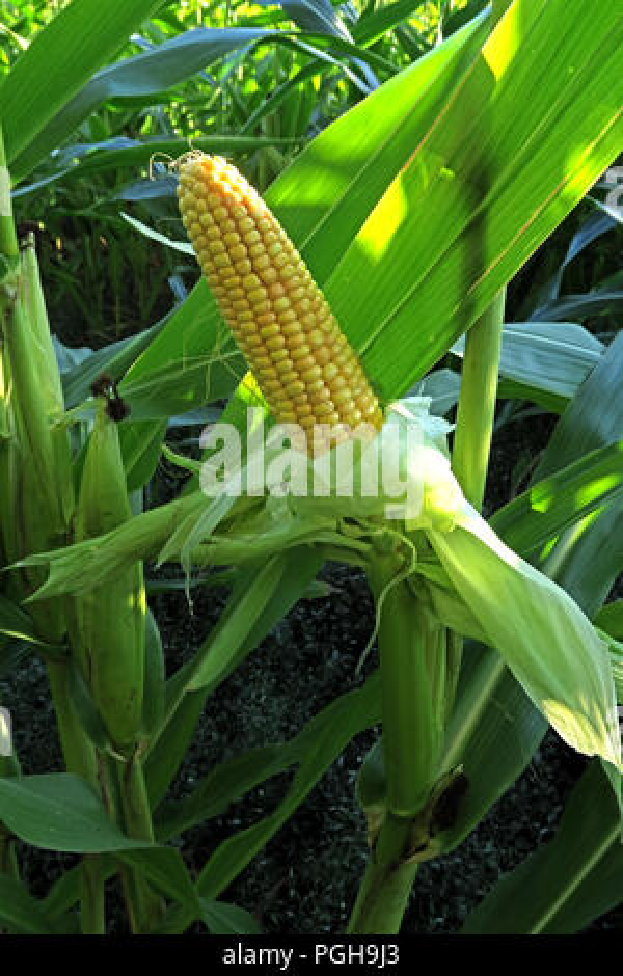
the green husk at (111, 603) measured width - 5cm
farther of the corn cob at (271, 302) and the green husk at (111, 603) - the green husk
required jaw opening for the corn cob at (271, 302) - 5cm
the green husk at (111, 603) estimated length - 22cm
